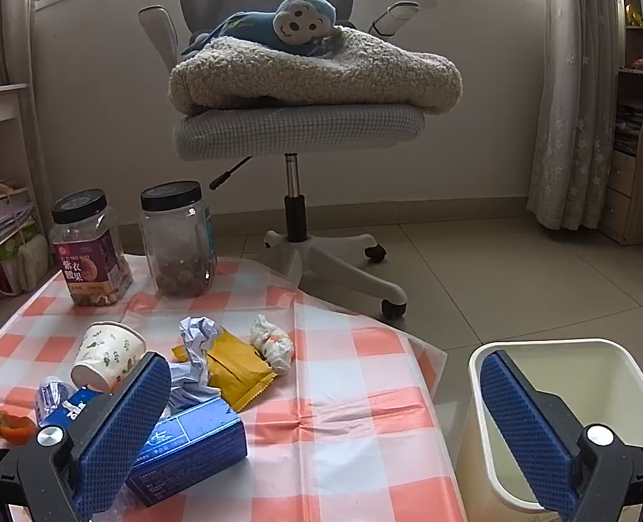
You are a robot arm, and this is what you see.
The camera's distance to the point at (405, 181) comes out to 1434 millimeters.
Of the point at (275, 24) and the point at (498, 227), the more remote from the camera is the point at (498, 227).
Depth-wise, of the point at (124, 401) and the point at (595, 71), the nearer is the point at (124, 401).
The 3D distance between the point at (275, 24) and the point at (124, 401) comes to 707 millimeters.
Measured point to point, the point at (475, 474) and the point at (595, 71) are 1377 millimeters apart.
The camera is separated from the point at (475, 474) by 292 millimeters.
The point at (344, 509) has a depth from the camera of 252 millimeters.
